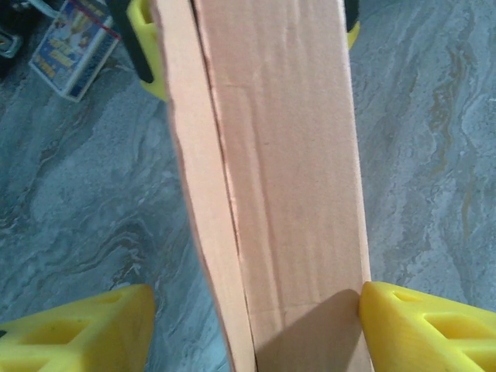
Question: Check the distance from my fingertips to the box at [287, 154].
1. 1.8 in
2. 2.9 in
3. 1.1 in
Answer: 1

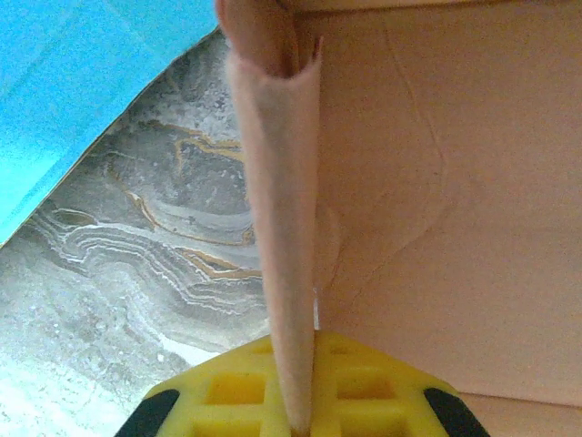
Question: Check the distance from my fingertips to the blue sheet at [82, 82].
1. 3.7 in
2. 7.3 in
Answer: 1

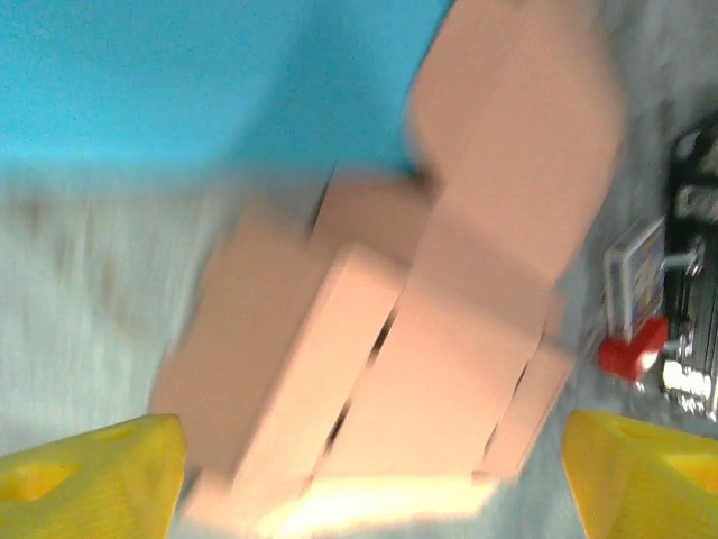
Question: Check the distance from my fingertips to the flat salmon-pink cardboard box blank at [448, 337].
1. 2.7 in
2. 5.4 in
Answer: 2

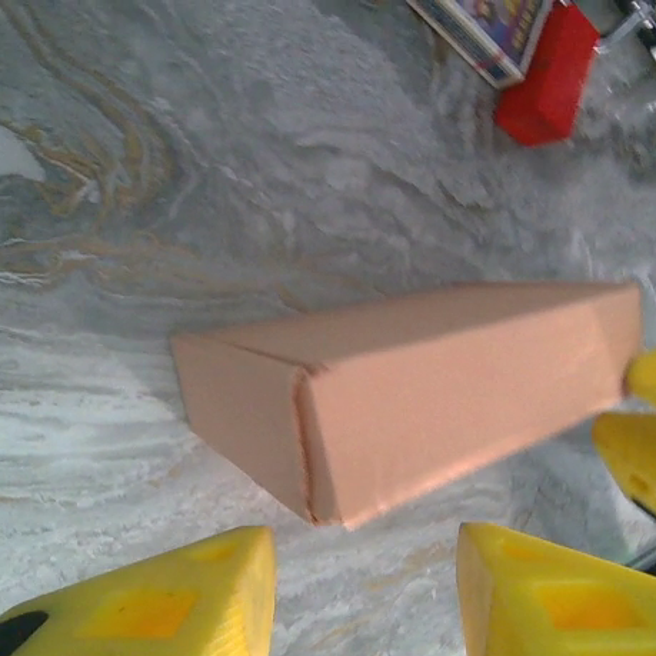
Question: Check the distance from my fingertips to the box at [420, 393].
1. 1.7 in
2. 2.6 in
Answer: 2

